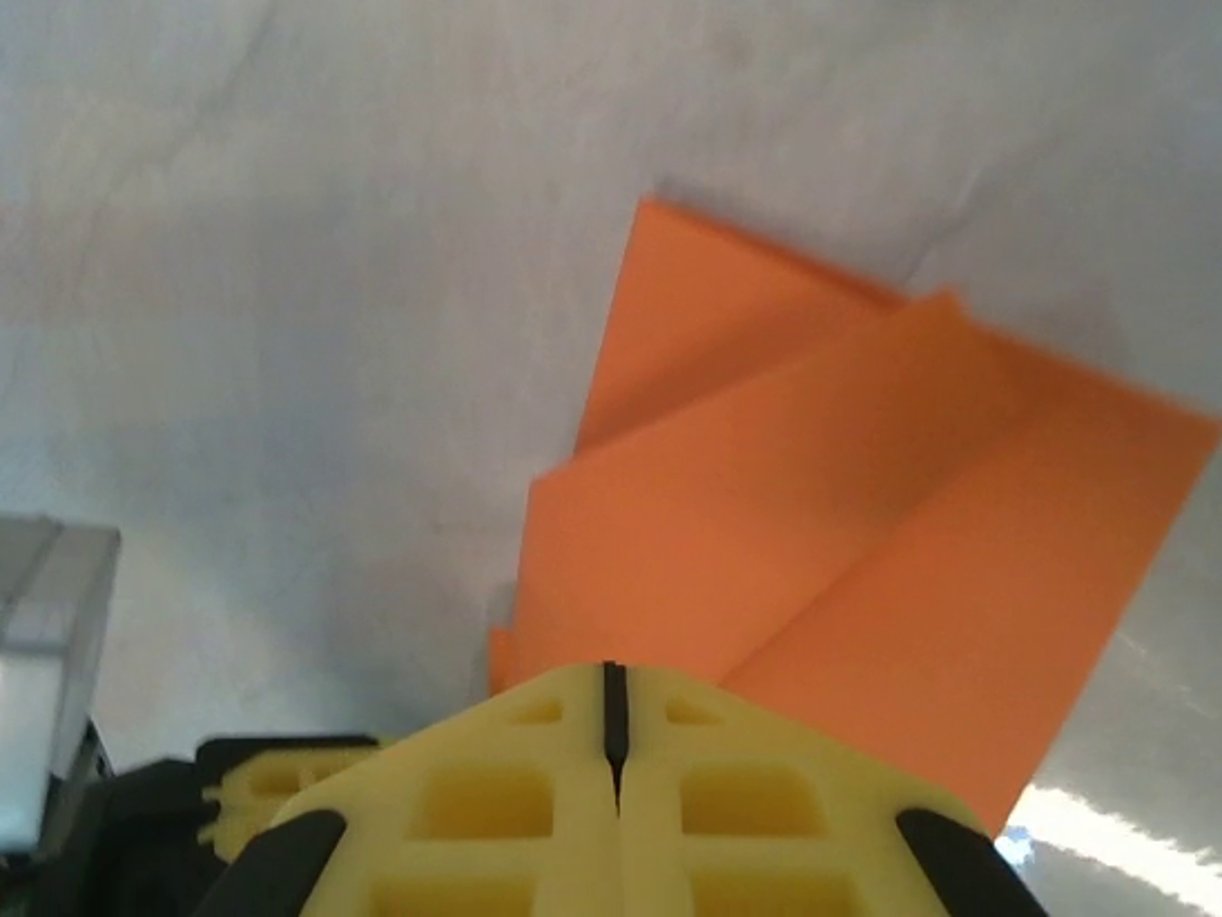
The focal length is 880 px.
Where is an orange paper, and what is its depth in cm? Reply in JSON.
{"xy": [841, 503], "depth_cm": 13.3}
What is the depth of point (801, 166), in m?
0.14
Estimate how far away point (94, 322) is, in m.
0.37
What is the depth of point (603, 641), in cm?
17.3
